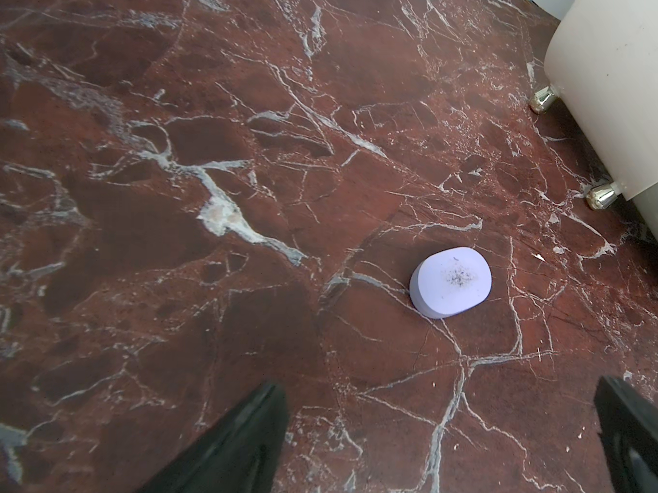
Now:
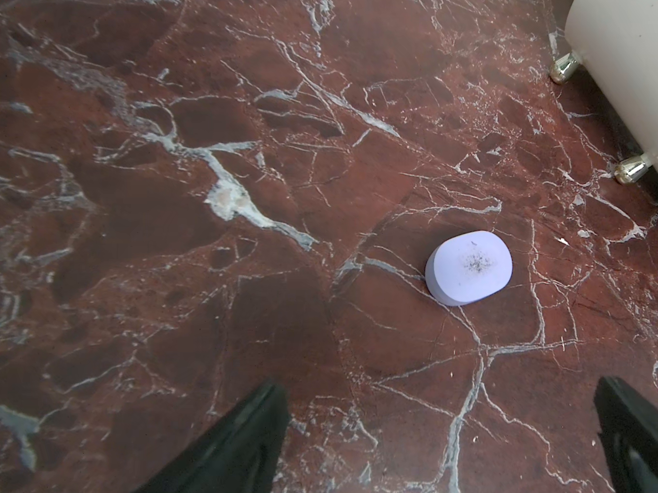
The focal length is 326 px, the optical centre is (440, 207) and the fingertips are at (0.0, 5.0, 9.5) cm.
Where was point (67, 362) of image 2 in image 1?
[56, 375]
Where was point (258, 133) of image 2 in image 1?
[251, 153]
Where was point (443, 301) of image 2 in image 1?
[426, 314]
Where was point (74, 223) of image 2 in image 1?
[68, 237]
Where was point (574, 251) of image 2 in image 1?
[549, 266]
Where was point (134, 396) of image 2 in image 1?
[124, 408]
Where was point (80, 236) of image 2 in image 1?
[73, 250]
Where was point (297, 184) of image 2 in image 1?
[287, 201]
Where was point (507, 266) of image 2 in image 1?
[486, 280]
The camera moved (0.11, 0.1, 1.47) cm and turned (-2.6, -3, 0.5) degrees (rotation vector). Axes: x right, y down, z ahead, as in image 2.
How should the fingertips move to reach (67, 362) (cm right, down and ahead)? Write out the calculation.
In image 1: (56, 375)
Lens distortion: small
Corrected for the turn = (56, 375) rotated by (2.6, 3, -0.5) degrees = (103, 351)
Shift in x = 103 - 67 = 36 px
Pixels from centre = 103 - 440 = -337 px
Depth = (focal length × move right - pixels from centre × move ahead) / shift = (326 × 0.11 - (-337) × 1.47) / 36 = (35.86 - (-495.39)) / 36 = 531.25 / 36 = 14.8 cm
Right of the camera ≈ -17.0 cm
Down from the camera ≈ 6.6 cm
From the fingertips = (right, down, depth) - fingertips = (-17.0, 6.6, 14.8) - (0.0, 5.0, 9.5) = (-17.0, 1.6, 5.3) cm
If I closed now, would that point be between the fingertips? no
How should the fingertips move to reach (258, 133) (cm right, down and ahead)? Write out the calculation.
In image 1: (251, 153)
Lens distortion: small
Corrected for the turn = (251, 153) rotated by (2.6, 3, -0.5) degrees = (271, 141)
Shift in x = 271 - 258 = 13 px
Pixels from centre = 271 - 440 = -169 px
Depth = (focal length × move right - pixels from centre × move ahead) / shift = (326 × 0.11 - (-169) × 1.47) / 13 = (35.86 - (-248.43)) / 13 = 284.29 / 13 = 21.9 cm
Right of the camera ≈ -12.3 cm
Down from the camera ≈ -4.6 cm
From the fingertips = (right, down, depth) - fingertips = (-12.3, -4.6, 21.9) - (0.0, 5.0, 9.5) = (-12.3, -9.6, 12.4) cm
If I closed now, would that point be between the fingertips? no
